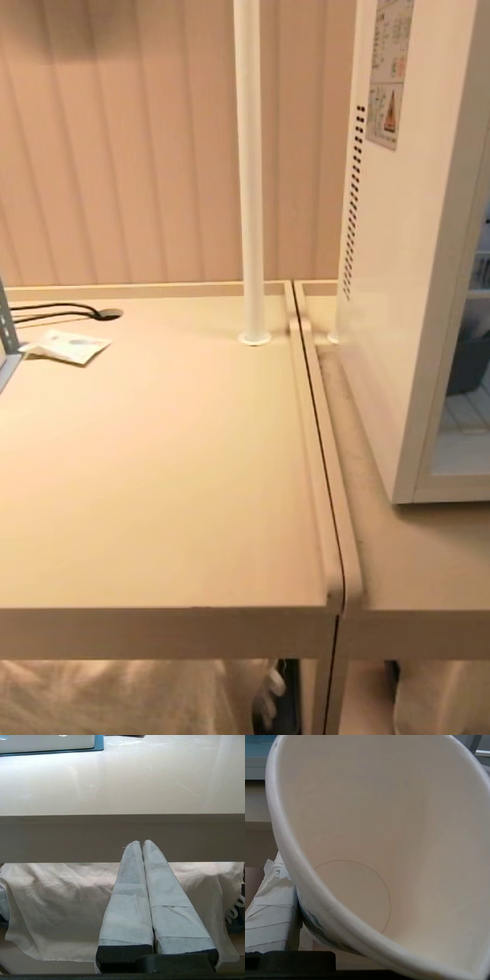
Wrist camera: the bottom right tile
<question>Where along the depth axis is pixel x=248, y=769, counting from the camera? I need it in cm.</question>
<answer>Looks like 34.4 cm.</answer>
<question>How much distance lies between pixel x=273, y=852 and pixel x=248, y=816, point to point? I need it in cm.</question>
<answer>It comes to 6.7 cm.</answer>
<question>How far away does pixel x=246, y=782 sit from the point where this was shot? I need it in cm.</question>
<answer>About 37.5 cm.</answer>
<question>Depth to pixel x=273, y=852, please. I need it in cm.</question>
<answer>Depth: 33.7 cm.</answer>
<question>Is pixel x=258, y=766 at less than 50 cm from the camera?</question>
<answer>yes</answer>
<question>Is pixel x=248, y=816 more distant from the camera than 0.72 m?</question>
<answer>no</answer>
